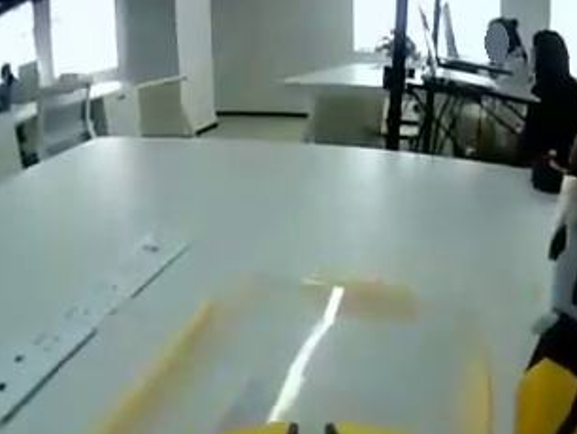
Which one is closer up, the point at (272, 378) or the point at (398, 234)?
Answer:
point at (272, 378)
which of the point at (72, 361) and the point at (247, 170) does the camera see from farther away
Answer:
point at (247, 170)
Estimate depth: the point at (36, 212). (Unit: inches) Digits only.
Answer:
21.8
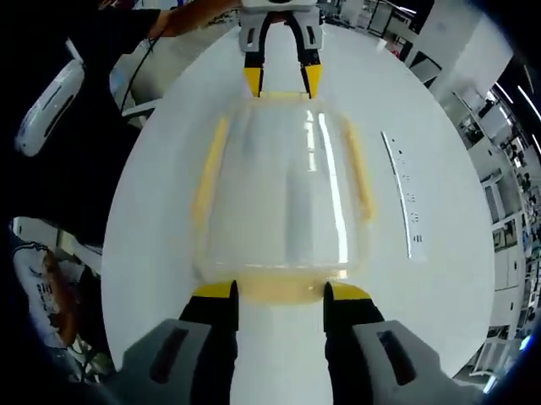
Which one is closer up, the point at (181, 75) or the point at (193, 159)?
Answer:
point at (193, 159)
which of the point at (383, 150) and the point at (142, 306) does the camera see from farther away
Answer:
point at (383, 150)
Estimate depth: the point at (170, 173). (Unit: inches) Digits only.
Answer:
10.5
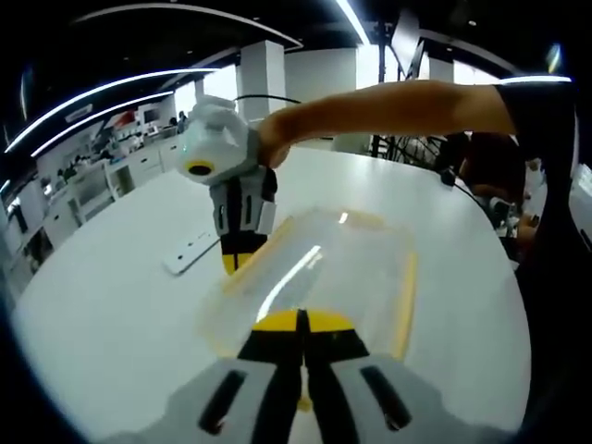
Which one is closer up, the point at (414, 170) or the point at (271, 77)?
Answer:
point at (414, 170)
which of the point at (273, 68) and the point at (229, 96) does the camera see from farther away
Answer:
point at (229, 96)
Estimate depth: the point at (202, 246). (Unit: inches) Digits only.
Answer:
12.0
